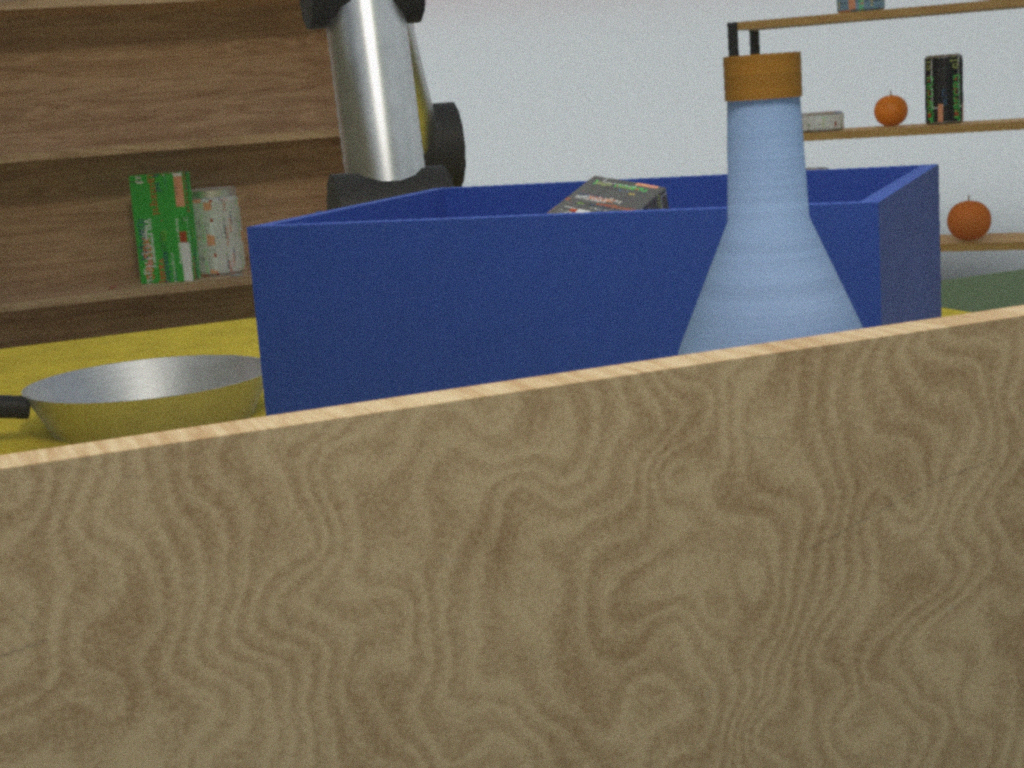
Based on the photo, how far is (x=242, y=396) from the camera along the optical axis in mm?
1443

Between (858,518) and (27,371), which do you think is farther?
(27,371)

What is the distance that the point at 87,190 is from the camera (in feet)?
8.388

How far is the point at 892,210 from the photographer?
888 millimetres

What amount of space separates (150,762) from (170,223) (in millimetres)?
2063

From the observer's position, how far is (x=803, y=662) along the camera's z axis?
569mm

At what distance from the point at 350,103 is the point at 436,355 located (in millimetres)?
477

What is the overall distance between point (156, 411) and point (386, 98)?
351mm

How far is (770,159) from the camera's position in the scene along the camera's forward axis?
58.6 centimetres

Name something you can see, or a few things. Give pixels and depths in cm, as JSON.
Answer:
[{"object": "pan", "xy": [137, 386], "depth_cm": 159.0}]

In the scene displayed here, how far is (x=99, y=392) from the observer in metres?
1.569

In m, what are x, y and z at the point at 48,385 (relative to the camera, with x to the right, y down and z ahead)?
(-0.462, 0.002, 1.524)

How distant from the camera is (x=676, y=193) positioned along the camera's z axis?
117.3 centimetres

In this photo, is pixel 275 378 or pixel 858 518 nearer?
pixel 858 518

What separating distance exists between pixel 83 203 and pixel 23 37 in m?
0.282

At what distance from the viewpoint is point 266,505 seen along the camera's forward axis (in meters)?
0.481

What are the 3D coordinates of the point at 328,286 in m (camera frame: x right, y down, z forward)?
(-0.117, -0.062, 0.972)
